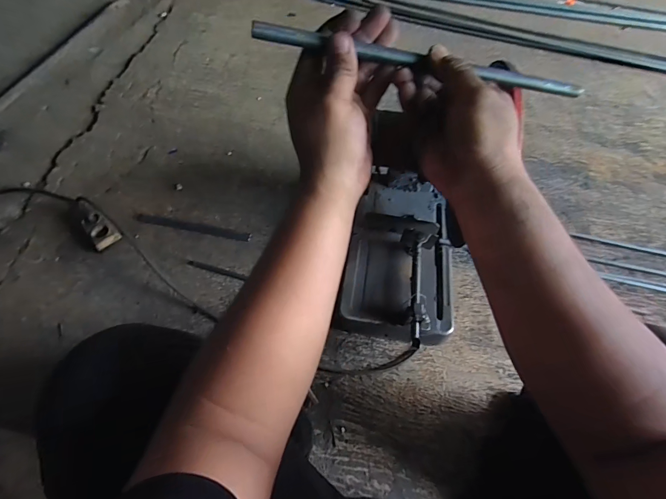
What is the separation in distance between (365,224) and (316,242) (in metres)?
0.585

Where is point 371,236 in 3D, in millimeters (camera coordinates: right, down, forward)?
(96, -31, 842)

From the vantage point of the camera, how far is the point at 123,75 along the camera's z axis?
1.250 metres

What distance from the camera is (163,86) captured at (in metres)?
1.212

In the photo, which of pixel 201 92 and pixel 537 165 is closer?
pixel 537 165

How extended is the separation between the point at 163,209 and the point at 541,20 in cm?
193.0

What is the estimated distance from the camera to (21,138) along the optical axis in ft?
3.466

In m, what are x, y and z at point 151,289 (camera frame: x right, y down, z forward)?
(-0.428, 0.095, 0.806)

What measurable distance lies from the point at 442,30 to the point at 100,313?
1663 millimetres

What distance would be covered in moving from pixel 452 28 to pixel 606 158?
32.82 inches

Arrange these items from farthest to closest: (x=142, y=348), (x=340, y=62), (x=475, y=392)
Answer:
(x=475, y=392)
(x=142, y=348)
(x=340, y=62)

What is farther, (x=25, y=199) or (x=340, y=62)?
(x=25, y=199)

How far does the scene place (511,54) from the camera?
4.876 feet

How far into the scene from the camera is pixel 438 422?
0.693 meters

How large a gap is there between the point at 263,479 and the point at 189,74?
54.54 inches

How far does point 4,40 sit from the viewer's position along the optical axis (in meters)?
1.414

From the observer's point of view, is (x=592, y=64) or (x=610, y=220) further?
(x=592, y=64)

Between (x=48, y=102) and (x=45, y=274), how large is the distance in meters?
0.693

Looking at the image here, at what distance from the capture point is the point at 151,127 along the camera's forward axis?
3.588ft

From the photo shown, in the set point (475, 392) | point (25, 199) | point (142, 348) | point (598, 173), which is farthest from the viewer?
point (598, 173)

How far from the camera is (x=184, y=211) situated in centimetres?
93.6

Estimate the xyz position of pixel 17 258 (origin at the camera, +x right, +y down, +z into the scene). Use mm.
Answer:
(-763, 22, 824)

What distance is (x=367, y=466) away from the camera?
654mm
